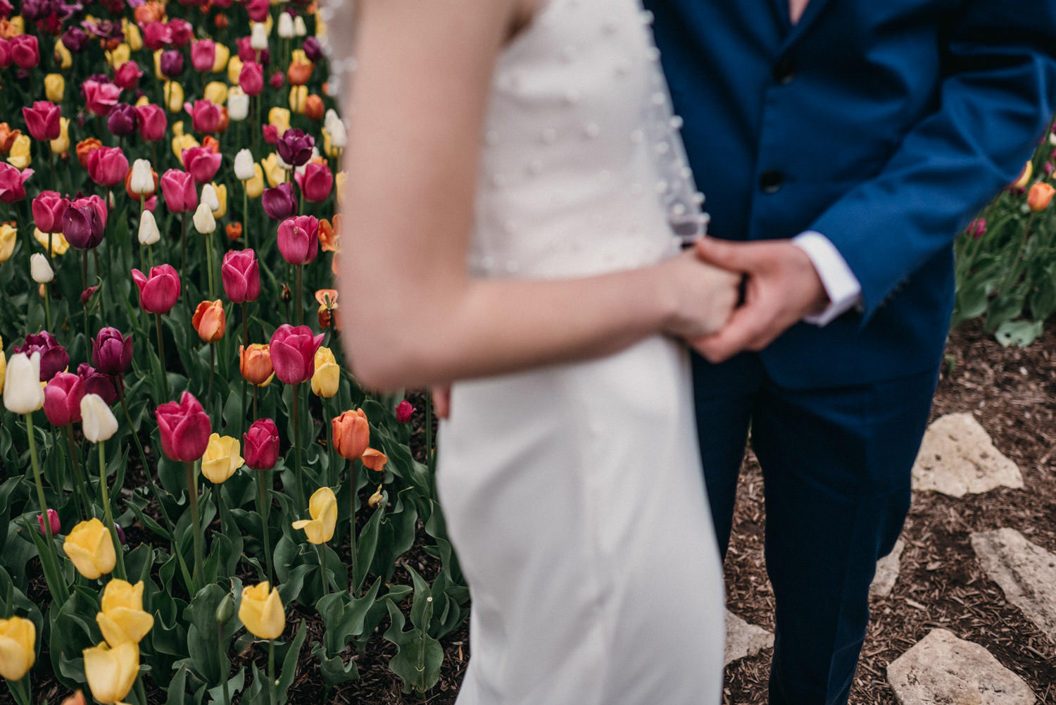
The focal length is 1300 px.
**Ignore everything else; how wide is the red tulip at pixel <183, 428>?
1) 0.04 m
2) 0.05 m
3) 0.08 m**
2

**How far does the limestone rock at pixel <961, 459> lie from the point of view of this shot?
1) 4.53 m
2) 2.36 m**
2

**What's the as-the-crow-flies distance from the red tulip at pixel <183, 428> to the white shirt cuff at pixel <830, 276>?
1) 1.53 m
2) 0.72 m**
2

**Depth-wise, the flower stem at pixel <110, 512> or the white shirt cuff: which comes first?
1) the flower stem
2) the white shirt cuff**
2

